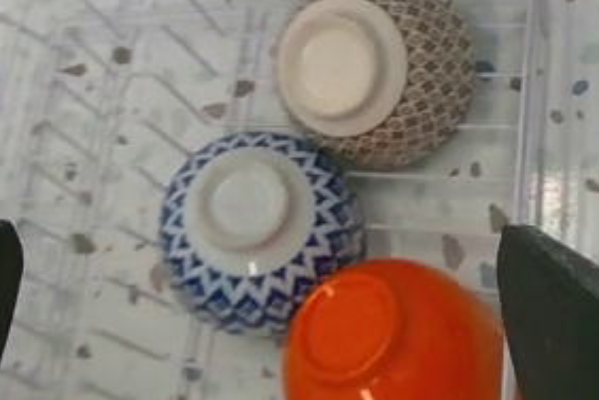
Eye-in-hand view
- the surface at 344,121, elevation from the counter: 7.8cm
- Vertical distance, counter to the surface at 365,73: 9.2cm
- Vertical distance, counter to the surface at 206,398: 0.0cm
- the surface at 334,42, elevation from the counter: 9.4cm
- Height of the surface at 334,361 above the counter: 10.0cm
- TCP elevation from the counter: 32.1cm
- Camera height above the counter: 45.0cm
